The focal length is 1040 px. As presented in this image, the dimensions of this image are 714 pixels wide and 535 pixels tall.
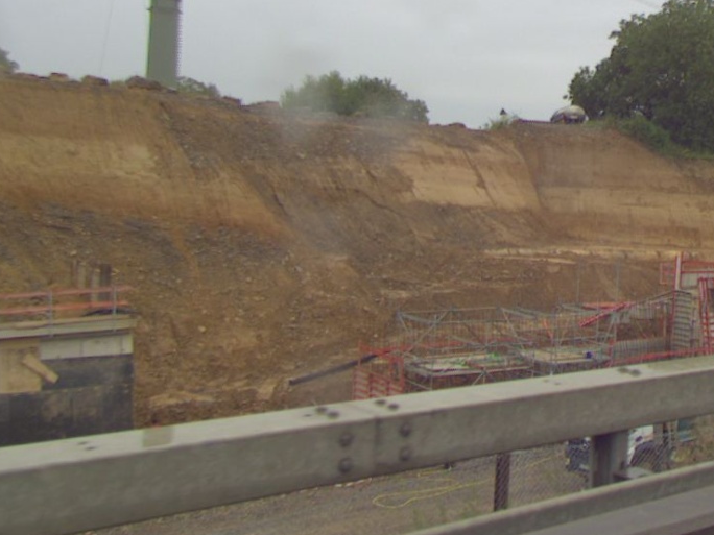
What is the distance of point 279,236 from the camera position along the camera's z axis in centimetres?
5924

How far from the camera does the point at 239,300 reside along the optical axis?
177 ft

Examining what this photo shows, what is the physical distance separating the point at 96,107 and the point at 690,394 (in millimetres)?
40325

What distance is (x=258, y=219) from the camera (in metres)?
59.4

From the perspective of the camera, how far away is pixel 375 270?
63.0m

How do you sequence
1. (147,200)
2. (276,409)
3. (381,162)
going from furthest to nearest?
(381,162), (147,200), (276,409)

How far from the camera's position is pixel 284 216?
63179 millimetres

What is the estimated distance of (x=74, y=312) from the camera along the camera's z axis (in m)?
39.3

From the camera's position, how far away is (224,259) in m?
56.0

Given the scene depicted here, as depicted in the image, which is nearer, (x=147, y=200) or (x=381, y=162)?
(x=147, y=200)

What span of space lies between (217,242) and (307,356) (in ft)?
28.2

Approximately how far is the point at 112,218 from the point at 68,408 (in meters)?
20.1

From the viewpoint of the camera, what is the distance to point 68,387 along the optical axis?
121 ft

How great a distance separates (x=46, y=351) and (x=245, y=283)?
18.9 meters

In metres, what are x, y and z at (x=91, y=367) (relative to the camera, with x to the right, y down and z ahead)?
(-8.75, 3.21, 37.27)

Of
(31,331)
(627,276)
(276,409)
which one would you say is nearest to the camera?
(31,331)

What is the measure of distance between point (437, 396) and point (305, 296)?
1205 cm

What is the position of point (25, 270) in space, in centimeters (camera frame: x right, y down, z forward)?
(-1227, 3, 4207)

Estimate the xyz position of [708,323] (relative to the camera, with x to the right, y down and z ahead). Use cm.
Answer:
(1856, 295, 5299)

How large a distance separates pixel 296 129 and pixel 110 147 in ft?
52.1

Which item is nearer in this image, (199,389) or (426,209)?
(199,389)

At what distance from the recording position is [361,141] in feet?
243

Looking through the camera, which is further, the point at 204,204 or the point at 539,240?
the point at 539,240
